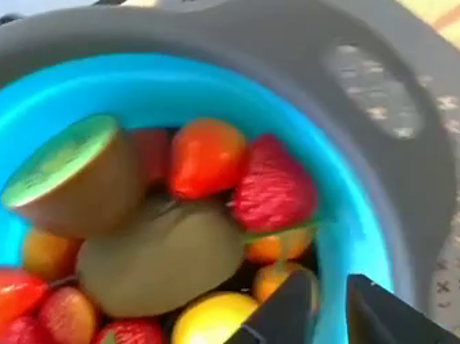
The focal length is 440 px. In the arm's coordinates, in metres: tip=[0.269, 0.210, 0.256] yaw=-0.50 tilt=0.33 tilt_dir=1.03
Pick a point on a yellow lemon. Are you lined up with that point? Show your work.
Yellow lemon: pixel (217, 314)
Spot straight below the gripper: (308, 263)
Gap right in the picture ≈ -0.039 m
Gap up in the picture ≈ -0.019 m
Picture right, in the arm's axes = (cos(yaw), sin(yaw)) = (cos(-0.50), sin(-0.50)) = (0.878, -0.479)
Picture up, in the arm's axes = (-sin(yaw), cos(yaw)) = (0.479, 0.878)
Move = gap right × picture right + gap up × picture up = -0.039 × (0.878, -0.479) + (-0.019) × (0.479, 0.878) = (-0.043, 0.002) m
Target = tip + move = (0.269, 0.210) + (-0.043, 0.002) = (0.226, 0.212) m
Length of the move = √((-0.043)² + 0.002²) = 0.043 m
Lined up (within 0.02 m)? 0.043 ≥ 0.02, so no
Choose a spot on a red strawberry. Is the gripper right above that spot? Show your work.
Red strawberry: pixel (274, 204)
Spot straight below the gripper: (308, 263)
Gap right in the picture ≈ -0.015 m
Gap up in the picture ≈ 0.025 m
Picture right, in the arm's axes = (cos(yaw), sin(yaw)) = (cos(-0.50), sin(-0.50)) = (0.878, -0.479)
Picture up, in the arm's axes = (-sin(yaw), cos(yaw)) = (0.479, 0.878)
Move = gap right × picture right + gap up × picture up = -0.015 × (0.878, -0.479) + 0.025 × (0.479, 0.878) = (-0.001, 0.029) m
Target = tip + move = (0.269, 0.210) + (-0.001, 0.029) = (0.268, 0.239) m
Length of the move = √((-0.001)² + 0.029²) = 0.029 m
Lined up (within 0.02 m)? 0.029 ≥ 0.02, so no
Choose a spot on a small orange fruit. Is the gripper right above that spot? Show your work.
Small orange fruit: pixel (286, 245)
Spot straight below the gripper: (308, 263)
Gap right in the picture ≈ -0.010 m
Gap up in the picture ≈ 0.008 m
Picture right, in the arm's axes = (cos(yaw), sin(yaw)) = (cos(-0.50), sin(-0.50)) = (0.878, -0.479)
Picture up, in the arm's axes = (-sin(yaw), cos(yaw)) = (0.479, 0.878)
Move = gap right × picture right + gap up × picture up = -0.010 × (0.878, -0.479) + 0.008 × (0.479, 0.878) = (-0.005, 0.012) m
Target = tip + move = (0.269, 0.210) + (-0.005, 0.012) = (0.264, 0.222) m
Length of the move = √((-0.005)² + 0.012²) = 0.013 m
Lined up (within 0.02 m)? 0.013 < 0.02, so yes
